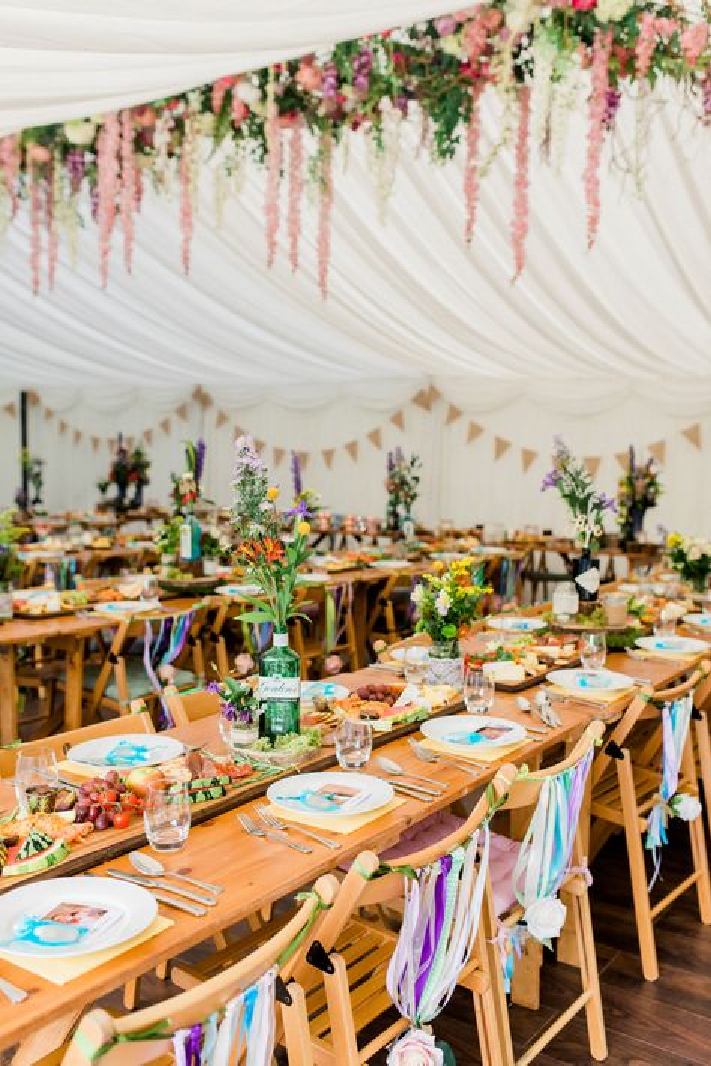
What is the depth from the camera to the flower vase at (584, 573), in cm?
403.1
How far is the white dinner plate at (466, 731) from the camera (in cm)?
253.9
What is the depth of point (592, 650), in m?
3.160
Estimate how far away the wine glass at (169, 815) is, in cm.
179.0
